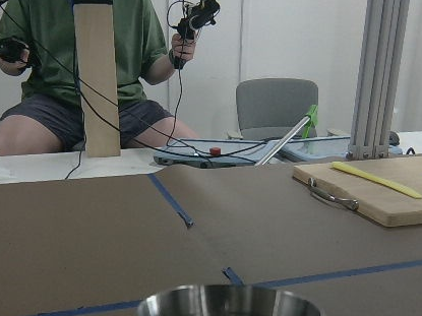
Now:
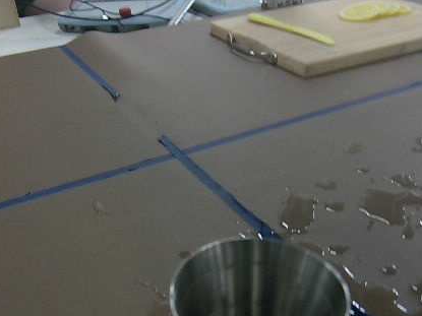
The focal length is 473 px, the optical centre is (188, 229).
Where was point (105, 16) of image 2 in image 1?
[196, 154]
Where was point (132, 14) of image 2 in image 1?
[221, 154]
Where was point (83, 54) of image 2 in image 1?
[167, 183]
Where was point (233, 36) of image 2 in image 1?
[314, 180]
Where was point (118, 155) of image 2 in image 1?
[179, 282]
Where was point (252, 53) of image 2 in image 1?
[332, 198]
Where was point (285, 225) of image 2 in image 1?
out of view
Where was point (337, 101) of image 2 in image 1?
[421, 255]
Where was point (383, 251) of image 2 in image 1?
out of view
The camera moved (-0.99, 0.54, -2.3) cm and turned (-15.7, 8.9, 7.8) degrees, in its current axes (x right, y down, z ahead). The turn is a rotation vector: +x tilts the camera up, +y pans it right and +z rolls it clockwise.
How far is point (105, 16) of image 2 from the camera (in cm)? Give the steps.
Match in image 1: (196, 154)
Lens distortion: small
Corrected for the turn = (196, 154) rotated by (15.7, -8.9, -7.8) degrees = (98, 15)
Parallax in x = 98 − 105 = -7 px, too small to triangulate
Depth by eye ≈ 112.2 cm
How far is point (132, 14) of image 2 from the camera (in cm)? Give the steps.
Match in image 1: (221, 154)
Lens distortion: small
Corrected for the turn = (221, 154) rotated by (15.7, -8.9, -7.8) degrees = (126, 12)
Parallax in x = 126 − 132 = -6 px, too small to triangulate
Depth by eye ≈ 112.8 cm
